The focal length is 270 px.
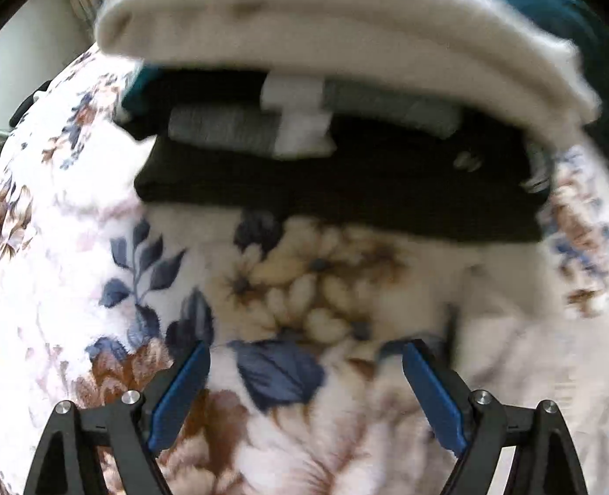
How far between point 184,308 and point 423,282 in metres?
0.14

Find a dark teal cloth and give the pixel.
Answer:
(587,48)

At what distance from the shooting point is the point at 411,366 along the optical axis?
0.10 metres

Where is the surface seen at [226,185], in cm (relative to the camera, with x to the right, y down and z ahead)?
(-4.7, -3.8, 15.3)

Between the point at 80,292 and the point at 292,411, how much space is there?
0.535ft

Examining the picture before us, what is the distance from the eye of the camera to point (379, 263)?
149 mm

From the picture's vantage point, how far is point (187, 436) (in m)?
0.11

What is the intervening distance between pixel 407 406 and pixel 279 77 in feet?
0.57

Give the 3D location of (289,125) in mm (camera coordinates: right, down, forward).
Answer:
(-8, -62, 126)

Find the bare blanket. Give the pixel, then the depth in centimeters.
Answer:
(285,293), 14.0 centimeters

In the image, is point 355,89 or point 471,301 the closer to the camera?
point 355,89

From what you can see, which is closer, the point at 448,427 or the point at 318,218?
the point at 448,427

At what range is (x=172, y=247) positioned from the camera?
150 millimetres

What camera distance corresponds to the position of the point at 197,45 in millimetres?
85

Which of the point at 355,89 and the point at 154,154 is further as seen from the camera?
the point at 154,154

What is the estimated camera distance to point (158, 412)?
61 millimetres

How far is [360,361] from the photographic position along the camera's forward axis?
12.7 centimetres

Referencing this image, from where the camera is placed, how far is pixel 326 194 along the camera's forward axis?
153 millimetres

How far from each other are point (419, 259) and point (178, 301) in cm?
14.3
